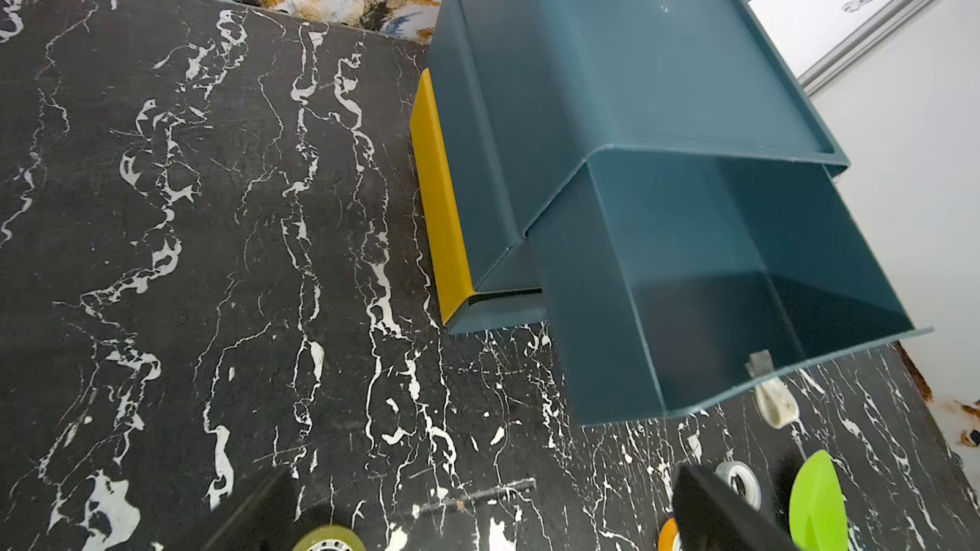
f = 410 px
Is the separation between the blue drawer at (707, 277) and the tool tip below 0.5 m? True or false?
True.

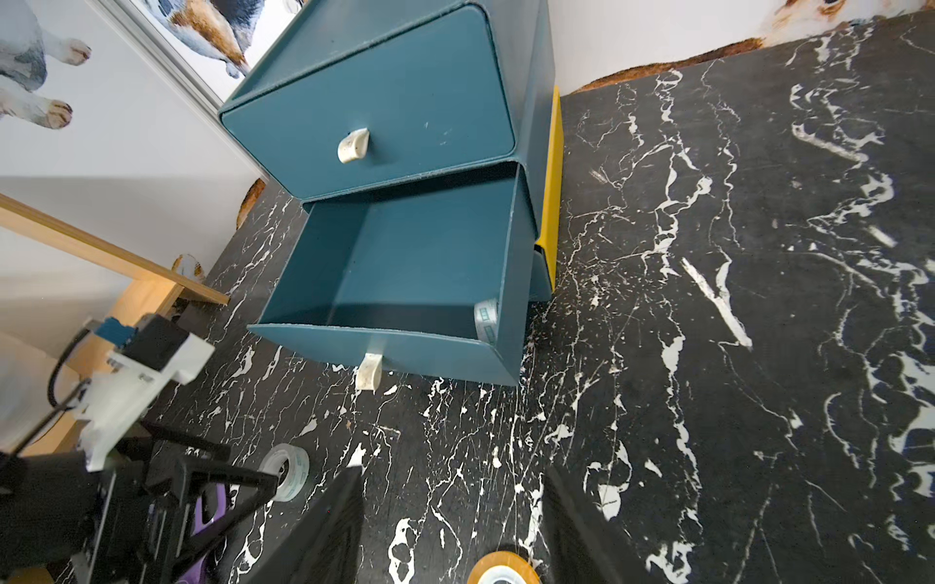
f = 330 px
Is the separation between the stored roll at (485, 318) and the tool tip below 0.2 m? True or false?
True.

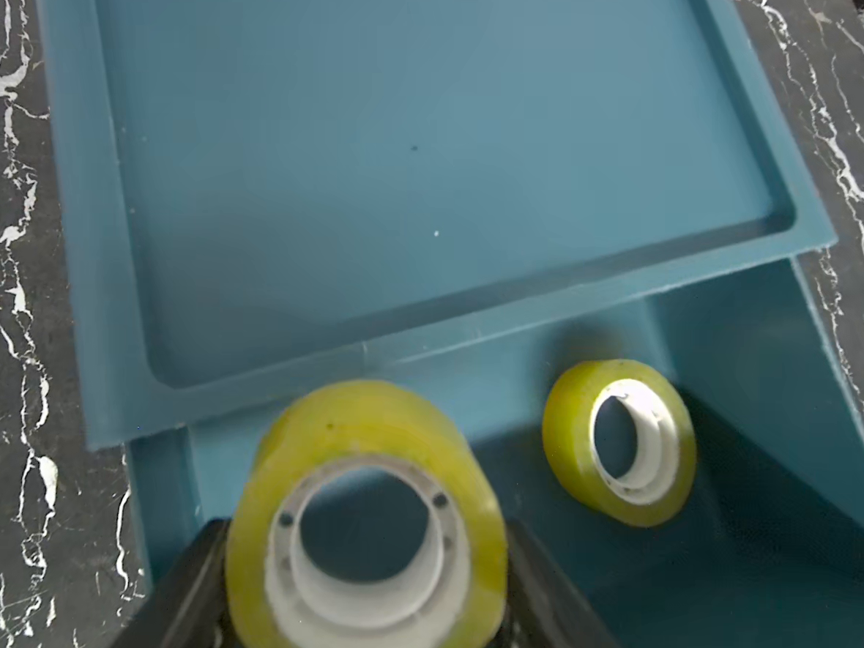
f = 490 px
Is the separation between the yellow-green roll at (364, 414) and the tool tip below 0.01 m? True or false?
False.

